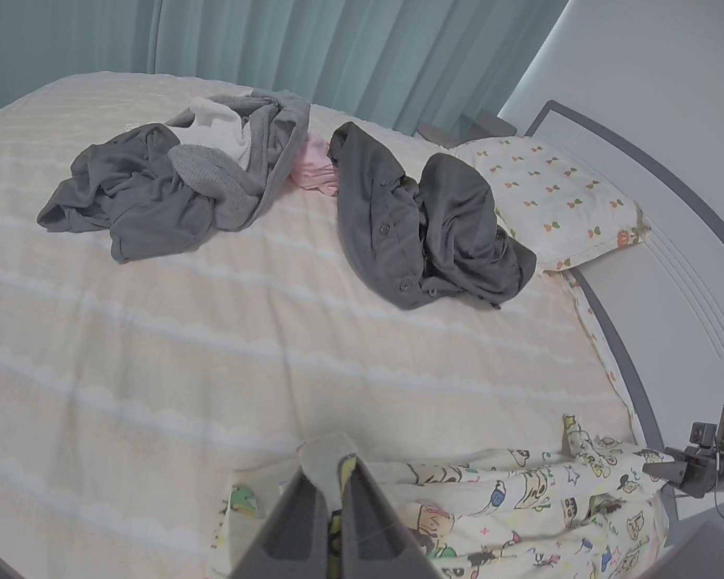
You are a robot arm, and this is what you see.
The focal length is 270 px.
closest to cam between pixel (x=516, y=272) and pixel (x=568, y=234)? Pixel (x=516, y=272)
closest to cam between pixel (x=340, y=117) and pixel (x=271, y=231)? Pixel (x=271, y=231)
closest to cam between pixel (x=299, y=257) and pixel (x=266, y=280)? Pixel (x=266, y=280)
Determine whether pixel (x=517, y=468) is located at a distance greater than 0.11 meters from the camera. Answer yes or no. Yes
